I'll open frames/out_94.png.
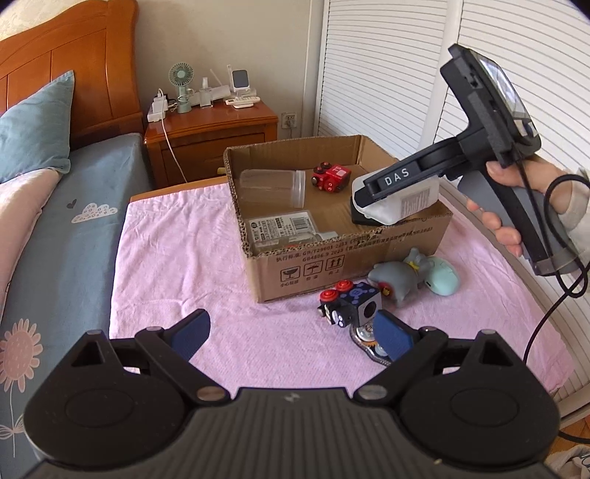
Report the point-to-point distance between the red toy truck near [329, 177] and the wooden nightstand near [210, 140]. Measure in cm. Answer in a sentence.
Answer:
That's roughly 62.9 cm.
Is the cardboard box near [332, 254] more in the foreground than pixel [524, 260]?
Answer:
yep
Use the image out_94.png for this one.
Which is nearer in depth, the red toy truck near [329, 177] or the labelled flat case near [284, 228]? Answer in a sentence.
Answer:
The labelled flat case is closer to the camera.
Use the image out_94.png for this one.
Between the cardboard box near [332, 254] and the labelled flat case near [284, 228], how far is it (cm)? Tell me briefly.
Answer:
Straight line: 9.0 cm.
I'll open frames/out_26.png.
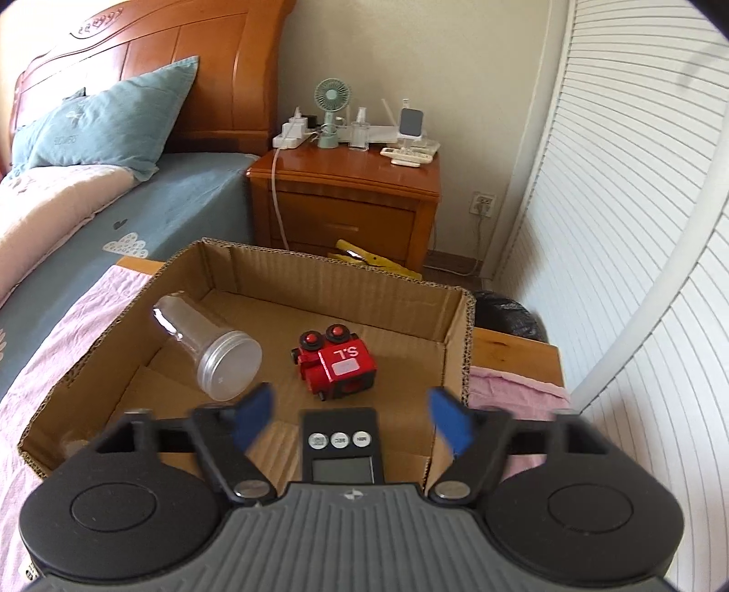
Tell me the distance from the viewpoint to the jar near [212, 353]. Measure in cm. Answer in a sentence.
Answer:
Its depth is about 21.2 cm.
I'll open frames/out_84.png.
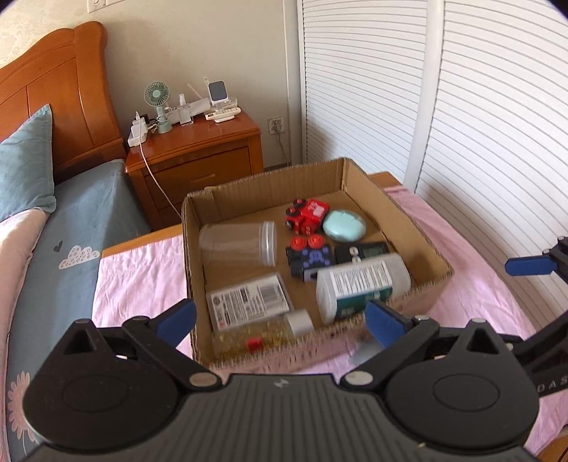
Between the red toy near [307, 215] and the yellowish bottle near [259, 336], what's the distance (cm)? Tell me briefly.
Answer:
Close to 18.1 cm.
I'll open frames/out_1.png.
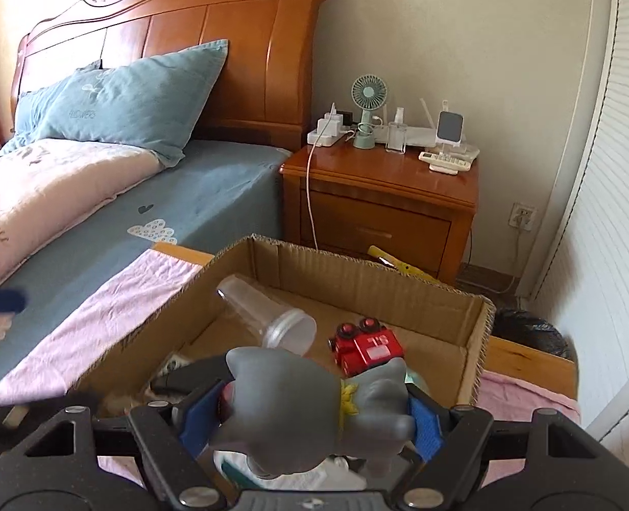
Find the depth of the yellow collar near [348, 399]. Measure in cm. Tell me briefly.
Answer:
12.0 cm, roughly.
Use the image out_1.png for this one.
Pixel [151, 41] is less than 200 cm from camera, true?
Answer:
yep
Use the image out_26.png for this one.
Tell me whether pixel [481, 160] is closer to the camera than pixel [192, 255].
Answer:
nope
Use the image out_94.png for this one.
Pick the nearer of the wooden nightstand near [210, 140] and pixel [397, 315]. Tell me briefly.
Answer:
Pixel [397, 315].
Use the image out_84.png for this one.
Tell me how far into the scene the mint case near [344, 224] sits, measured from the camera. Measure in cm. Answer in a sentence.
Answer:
Its depth is about 33.5 cm.
